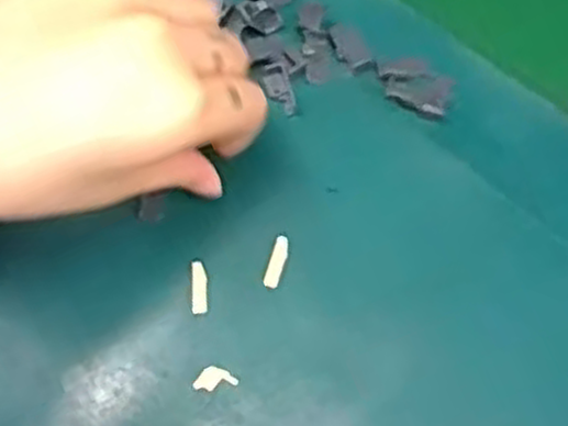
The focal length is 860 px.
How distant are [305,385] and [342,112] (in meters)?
0.120

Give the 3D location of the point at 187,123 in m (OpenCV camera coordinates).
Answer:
(-0.031, -0.028, 0.274)

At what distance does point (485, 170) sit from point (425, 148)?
26 millimetres

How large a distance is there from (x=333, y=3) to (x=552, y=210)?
130 millimetres

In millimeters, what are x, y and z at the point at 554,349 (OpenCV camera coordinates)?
(109, 56, 358)

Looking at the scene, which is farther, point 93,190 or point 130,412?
point 130,412

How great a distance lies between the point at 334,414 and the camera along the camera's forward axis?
34.8 centimetres

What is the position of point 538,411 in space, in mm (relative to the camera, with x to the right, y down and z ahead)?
(102, 80, 351)

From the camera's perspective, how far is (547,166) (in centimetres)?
38.2

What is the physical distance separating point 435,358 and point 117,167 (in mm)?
158

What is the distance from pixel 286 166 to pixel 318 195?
19 millimetres

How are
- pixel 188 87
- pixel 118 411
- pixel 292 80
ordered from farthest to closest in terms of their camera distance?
pixel 292 80, pixel 118 411, pixel 188 87

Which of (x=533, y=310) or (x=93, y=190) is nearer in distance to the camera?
(x=93, y=190)

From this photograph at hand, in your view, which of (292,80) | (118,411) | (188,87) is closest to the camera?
(188,87)

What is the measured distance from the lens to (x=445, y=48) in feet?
1.283

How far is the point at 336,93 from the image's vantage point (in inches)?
15.12

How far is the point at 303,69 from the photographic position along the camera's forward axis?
385mm

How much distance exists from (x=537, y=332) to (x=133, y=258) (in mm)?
170

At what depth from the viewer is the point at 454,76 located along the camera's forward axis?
387 mm

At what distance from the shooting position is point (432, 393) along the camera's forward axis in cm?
35.1

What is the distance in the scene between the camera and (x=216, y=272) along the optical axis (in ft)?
1.187

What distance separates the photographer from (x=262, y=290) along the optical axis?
36.1 centimetres

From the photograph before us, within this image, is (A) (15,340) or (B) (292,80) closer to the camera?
(A) (15,340)
